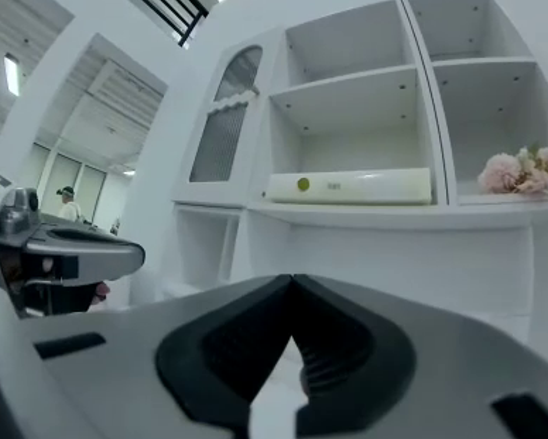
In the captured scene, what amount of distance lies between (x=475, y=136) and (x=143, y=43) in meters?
2.408

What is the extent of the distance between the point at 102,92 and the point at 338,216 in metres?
3.169

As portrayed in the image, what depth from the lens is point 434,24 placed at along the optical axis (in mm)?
376

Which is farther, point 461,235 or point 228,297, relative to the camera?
point 461,235

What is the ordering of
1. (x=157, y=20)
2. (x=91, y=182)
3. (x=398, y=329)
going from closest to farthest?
(x=398, y=329) → (x=157, y=20) → (x=91, y=182)

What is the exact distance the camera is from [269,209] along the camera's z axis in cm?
46.4

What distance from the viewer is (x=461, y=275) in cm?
42.8

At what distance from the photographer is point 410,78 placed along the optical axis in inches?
13.92

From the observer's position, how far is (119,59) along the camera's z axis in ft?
4.390

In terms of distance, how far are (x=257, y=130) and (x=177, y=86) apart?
5.130 feet

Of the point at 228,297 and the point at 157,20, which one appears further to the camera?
the point at 157,20

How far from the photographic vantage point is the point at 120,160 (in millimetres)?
3570

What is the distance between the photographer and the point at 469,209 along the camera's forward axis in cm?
26.1

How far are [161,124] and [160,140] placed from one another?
0.175 meters

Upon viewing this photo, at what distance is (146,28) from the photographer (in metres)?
1.319

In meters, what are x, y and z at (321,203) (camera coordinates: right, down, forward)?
(0.091, -0.028, 0.403)

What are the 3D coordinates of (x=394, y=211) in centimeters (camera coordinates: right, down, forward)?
(20.3, -0.8, 33.0)

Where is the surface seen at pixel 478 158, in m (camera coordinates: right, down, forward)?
(0.552, -0.136, 0.416)

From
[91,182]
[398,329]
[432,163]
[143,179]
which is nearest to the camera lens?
[398,329]

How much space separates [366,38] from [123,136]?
3686 mm

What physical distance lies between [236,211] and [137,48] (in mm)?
2003

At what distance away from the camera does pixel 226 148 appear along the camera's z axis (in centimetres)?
55.7

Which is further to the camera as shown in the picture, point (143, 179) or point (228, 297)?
point (143, 179)
